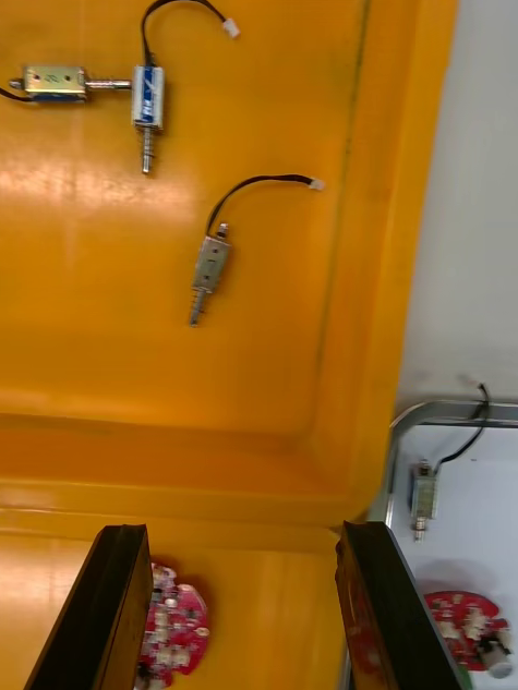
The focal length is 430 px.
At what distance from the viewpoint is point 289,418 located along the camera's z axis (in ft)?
0.881

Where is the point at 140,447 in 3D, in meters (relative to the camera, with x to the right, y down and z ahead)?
(-0.066, 0.057, 0.236)

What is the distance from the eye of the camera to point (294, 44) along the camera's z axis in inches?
9.05

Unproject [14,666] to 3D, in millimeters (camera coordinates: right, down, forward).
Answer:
(-159, 210, 277)

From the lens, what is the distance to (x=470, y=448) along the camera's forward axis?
0.282 meters

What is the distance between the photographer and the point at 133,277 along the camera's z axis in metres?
0.243

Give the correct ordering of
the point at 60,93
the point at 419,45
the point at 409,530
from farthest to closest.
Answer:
1. the point at 409,530
2. the point at 60,93
3. the point at 419,45

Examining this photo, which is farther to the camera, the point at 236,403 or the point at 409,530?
the point at 409,530

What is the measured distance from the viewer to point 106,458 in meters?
0.220

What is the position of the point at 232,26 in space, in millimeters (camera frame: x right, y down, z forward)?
(-14, -169, 221)

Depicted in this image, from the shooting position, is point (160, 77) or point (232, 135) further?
point (232, 135)

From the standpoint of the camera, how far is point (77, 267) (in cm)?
23.9

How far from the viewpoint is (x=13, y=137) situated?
8.81 inches

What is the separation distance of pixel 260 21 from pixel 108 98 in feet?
0.303

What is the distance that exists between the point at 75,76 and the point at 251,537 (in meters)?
0.246

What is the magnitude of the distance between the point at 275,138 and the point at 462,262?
135 mm

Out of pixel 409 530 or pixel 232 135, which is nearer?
pixel 232 135

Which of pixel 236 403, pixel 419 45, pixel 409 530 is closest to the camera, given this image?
pixel 419 45

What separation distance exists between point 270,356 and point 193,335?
0.048 metres

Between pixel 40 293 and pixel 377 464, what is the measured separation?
0.203m

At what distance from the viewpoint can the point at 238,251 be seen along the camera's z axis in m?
0.247

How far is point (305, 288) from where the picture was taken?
0.255 meters

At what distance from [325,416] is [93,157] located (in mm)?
195
